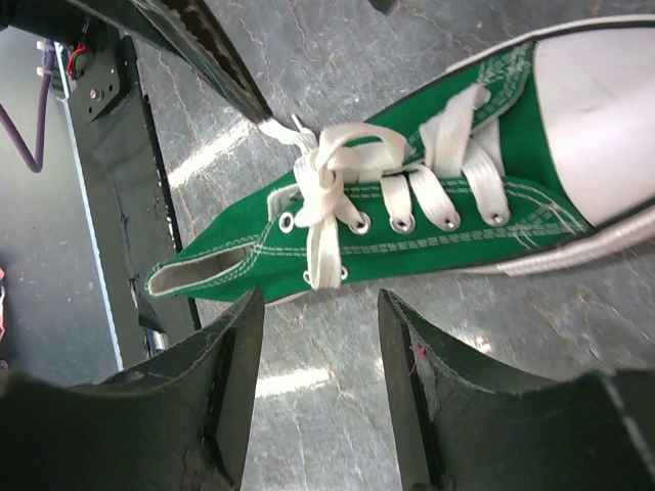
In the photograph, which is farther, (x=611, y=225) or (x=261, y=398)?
(x=261, y=398)

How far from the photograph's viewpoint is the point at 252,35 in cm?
27.0

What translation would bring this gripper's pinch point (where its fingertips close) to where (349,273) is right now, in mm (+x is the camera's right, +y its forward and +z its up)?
(13, 42, 8)

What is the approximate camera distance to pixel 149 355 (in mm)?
347

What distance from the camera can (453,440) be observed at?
0.065m

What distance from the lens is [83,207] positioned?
1.333ft

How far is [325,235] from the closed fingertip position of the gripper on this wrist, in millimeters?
27

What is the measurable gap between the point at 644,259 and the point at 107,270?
1.333 ft

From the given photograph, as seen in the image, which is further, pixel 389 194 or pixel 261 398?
pixel 261 398

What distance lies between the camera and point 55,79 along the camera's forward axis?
0.431m

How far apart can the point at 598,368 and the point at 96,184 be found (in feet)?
1.383

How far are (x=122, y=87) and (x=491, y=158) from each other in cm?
33.5

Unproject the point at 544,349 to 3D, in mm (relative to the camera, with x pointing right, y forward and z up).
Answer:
(98, 178, -46)

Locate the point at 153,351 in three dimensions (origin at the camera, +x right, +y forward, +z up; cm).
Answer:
(-15.1, 34.7, -9.2)

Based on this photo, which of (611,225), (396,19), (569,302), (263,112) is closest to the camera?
(263,112)

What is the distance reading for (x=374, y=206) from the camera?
6.31 inches

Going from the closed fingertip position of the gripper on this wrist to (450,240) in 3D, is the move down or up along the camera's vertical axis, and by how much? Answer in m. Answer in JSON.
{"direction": "up", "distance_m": 0.023}

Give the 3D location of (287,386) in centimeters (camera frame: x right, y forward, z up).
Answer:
(-2.6, 26.6, -9.3)

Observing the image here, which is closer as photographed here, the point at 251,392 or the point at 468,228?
the point at 251,392

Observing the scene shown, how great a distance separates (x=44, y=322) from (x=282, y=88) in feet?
1.375

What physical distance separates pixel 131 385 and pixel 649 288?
18.4 centimetres

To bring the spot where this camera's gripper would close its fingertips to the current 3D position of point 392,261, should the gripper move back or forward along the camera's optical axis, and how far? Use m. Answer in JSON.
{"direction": "forward", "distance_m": 0.028}

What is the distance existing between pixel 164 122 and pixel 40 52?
0.258 meters

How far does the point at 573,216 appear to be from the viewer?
13.6 centimetres

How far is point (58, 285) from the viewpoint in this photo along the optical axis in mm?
444

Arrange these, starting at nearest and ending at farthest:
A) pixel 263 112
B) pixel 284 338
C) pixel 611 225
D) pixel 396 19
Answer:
pixel 263 112
pixel 611 225
pixel 396 19
pixel 284 338

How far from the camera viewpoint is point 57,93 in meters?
0.429
